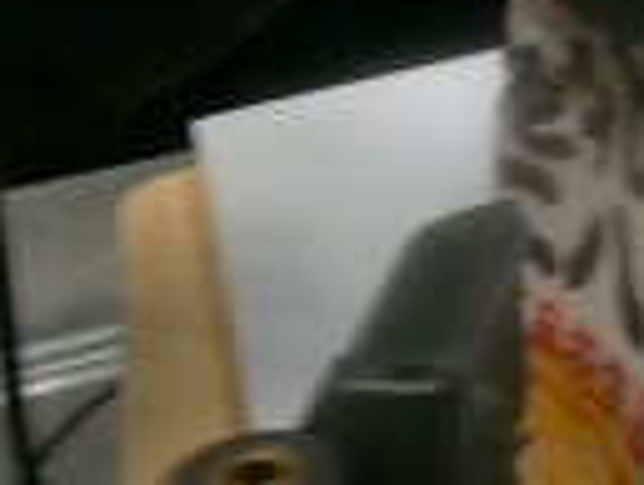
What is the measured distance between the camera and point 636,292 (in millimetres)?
120

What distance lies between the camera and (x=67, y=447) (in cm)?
137.8

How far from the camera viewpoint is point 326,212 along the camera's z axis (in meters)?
0.483

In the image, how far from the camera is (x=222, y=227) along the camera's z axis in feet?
1.615

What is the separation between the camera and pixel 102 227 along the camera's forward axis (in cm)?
172.8

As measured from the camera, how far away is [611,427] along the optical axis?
0.128 metres

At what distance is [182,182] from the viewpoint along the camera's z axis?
21.89 inches

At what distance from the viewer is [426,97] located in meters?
0.541

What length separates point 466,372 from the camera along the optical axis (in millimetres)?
76

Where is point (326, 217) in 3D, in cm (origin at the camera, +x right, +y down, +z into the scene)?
(0.5, -1.1, 47.8)

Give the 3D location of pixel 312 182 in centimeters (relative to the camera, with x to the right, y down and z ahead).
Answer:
(-0.1, -2.7, 50.4)
